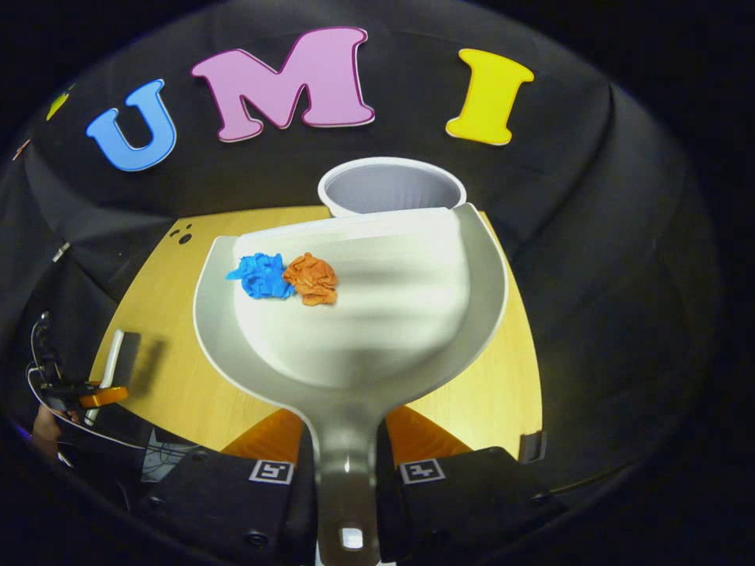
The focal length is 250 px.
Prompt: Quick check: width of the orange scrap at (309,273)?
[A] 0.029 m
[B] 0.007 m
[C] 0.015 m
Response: [A] 0.029 m

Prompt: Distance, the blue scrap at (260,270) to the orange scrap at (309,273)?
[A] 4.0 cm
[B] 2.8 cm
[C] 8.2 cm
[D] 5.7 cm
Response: [A] 4.0 cm

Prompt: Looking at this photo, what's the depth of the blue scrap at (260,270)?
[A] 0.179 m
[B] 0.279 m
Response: [A] 0.179 m

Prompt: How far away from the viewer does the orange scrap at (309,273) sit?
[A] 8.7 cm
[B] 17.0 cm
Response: [B] 17.0 cm

